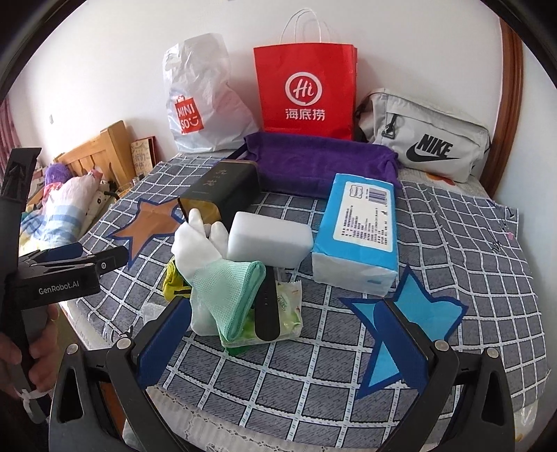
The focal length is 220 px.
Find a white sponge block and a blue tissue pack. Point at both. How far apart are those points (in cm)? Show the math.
White sponge block: pixel (270, 240), depth ≈ 20.4 cm
Blue tissue pack: pixel (362, 226), depth ≈ 22.1 cm
Gap in the image plane ≈ 9.9 cm
Depth gap = 22.1 - 20.4 = 1.7 cm
Total distance = √(gap in the image plane² + depth gap²) = √(9.9² + 1.7²) = 10.0 cm
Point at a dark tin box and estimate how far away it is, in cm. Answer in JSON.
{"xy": [223, 191], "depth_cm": 28.0}
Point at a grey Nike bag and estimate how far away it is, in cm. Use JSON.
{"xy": [428, 139], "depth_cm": 36.5}
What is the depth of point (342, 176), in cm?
29.3
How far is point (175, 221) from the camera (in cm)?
33.8
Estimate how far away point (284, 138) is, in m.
0.49
